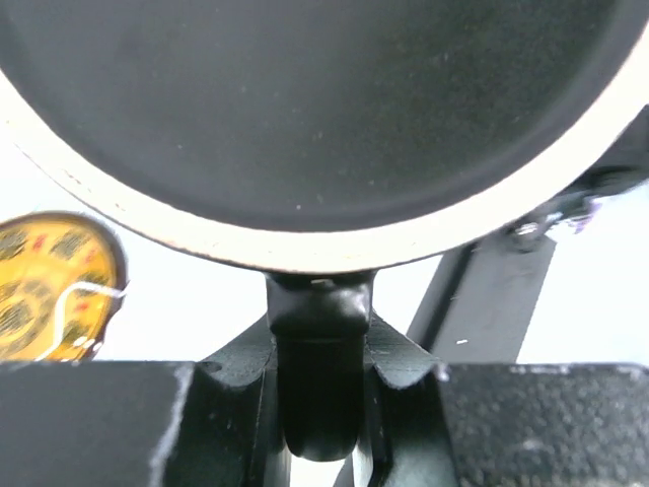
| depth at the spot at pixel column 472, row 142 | 62 millimeters. |
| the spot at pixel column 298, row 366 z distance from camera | 77 millimeters. |
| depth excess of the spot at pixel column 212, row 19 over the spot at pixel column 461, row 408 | 36 millimeters. |
